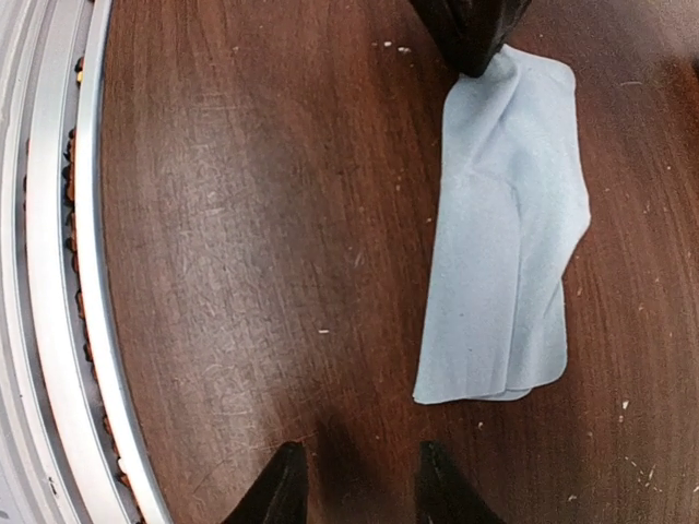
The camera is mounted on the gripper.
How far is the cloth @ <502, 241> from me, looking through this camera? Answer in centimeters. A rough figure will do. 12
What is the depth value of the spot at pixel <191, 49>? Answer in centimeters. A rough figure will do. 12
The spot at pixel <113, 338> — depth? Answer in centimeters. A rough figure will do. 11
Estimate, in the real 3D scene, the distance from the cloth @ <502, 241> to the spot at pixel <627, 169>. Answer in centimeters. A rough figure will do. 8
For this image, is the spot at pixel <153, 171> less than 16 centimeters away from the camera? Return a boolean. true
Estimate the distance from the camera to the spot at pixel <627, 169>. Answer in centimeters. A rough figure will do. 13
